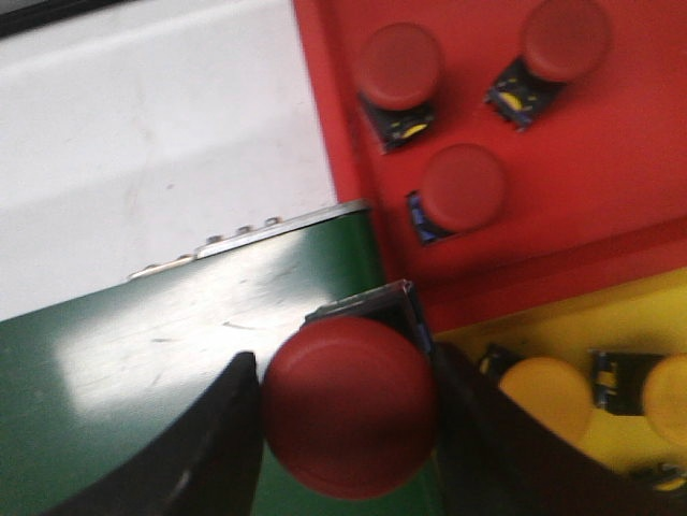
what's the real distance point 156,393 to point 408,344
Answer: Looks like 6.5 in.
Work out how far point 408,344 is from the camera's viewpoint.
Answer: Looks like 4.1 in.
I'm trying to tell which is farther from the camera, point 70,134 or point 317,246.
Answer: Point 70,134.
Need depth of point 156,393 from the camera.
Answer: 9.2 in or so.
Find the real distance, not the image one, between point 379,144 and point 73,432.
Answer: They're about 8.1 in apart.
